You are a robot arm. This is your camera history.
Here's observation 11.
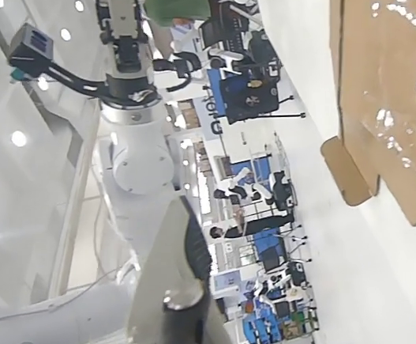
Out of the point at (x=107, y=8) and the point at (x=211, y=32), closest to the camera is the point at (x=107, y=8).
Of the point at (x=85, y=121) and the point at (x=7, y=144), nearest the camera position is the point at (x=7, y=144).
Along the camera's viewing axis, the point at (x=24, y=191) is 5.96 metres out.
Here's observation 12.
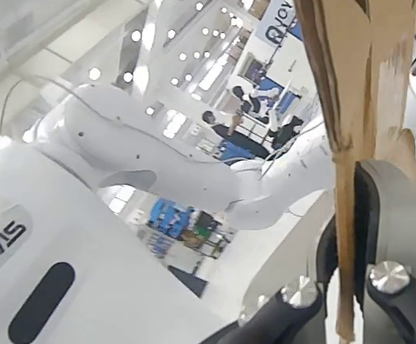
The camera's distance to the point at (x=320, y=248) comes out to 0.10 metres.
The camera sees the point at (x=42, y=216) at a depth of 0.37 metres.
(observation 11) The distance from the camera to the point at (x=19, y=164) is 6.01 metres.
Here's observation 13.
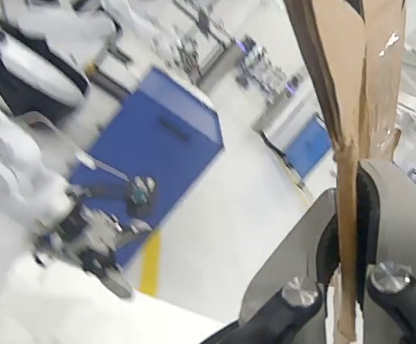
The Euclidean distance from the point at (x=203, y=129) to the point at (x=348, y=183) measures 1.74 metres.
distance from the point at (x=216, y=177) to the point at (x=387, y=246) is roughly 4.43 metres
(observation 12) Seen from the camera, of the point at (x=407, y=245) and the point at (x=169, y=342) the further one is the point at (x=169, y=342).
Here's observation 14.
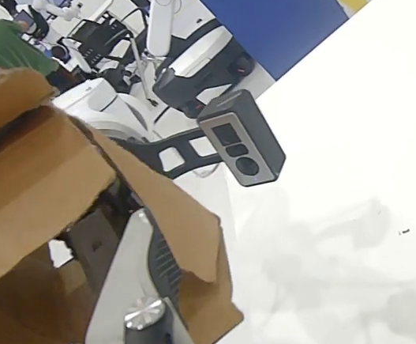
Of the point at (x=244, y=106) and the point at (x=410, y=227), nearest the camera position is the point at (x=244, y=106).
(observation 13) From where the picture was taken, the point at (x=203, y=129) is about 1.82 metres away.
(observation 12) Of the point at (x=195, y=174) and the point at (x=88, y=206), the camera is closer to the point at (x=88, y=206).
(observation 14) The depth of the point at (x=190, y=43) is 2.64 metres.
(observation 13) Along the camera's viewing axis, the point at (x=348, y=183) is 0.10 metres out.
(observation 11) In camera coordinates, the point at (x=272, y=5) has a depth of 0.50 metres.
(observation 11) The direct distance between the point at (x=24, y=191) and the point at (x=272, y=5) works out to 6.02 metres.
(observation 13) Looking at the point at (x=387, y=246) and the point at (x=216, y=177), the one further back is the point at (x=216, y=177).
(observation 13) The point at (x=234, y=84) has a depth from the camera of 6.82 metres.
